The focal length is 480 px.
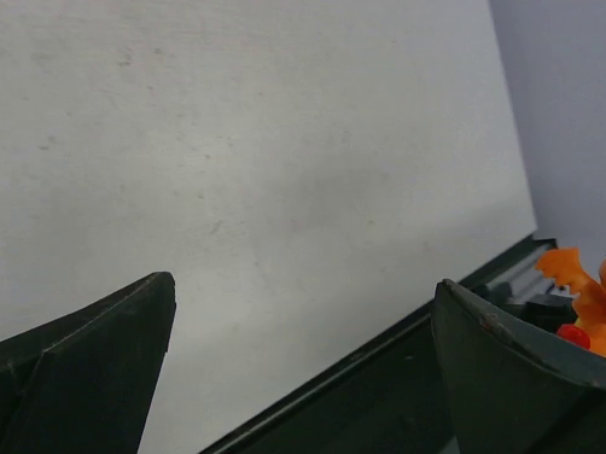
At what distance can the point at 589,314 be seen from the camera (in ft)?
0.661

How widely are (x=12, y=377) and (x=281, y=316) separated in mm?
311

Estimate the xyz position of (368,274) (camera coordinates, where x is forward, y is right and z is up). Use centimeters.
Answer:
(45.9, 6.4, -4.6)

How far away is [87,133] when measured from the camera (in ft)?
0.957

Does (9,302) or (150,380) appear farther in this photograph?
(9,302)

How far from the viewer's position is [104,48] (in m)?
0.304

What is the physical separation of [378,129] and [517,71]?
417 mm

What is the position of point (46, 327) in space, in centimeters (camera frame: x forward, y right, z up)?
(9.9, -5.3, -2.1)

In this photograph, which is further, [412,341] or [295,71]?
[412,341]

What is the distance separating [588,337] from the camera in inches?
7.78

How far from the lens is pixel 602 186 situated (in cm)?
71.6

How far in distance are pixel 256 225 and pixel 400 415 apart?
0.252 m

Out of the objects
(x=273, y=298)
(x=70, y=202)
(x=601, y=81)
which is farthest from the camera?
(x=601, y=81)

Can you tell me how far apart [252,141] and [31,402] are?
31.7cm

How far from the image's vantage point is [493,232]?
65.6 cm

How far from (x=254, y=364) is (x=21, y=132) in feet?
0.708

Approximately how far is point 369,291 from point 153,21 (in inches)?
11.57

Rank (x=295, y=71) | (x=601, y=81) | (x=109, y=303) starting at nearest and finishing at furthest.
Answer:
(x=109, y=303)
(x=295, y=71)
(x=601, y=81)

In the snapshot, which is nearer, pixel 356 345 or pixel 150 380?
pixel 150 380

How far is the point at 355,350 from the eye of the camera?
436mm

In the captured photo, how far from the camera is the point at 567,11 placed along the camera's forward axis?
701 millimetres

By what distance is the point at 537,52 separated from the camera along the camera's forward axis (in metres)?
0.742

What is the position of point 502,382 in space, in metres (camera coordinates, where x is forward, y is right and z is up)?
(0.091, 0.039, -0.030)
